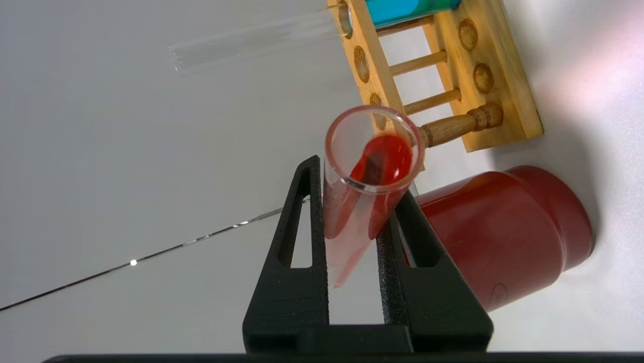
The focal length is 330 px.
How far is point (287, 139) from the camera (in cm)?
39.8
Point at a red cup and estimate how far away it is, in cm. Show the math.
Position in the image: (503, 232)
Edge pixels: (481, 173), (549, 285)
Size in the image = sqrt((549 - 481)^2 + (285 - 173)^2) = 131 px
Physical size ≈ 7.4 cm
Depth = focal length * physical size / size in the image = 330 * 7.4 / 131 = 18.6 cm
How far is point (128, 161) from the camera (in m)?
0.371
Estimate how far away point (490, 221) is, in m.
0.178
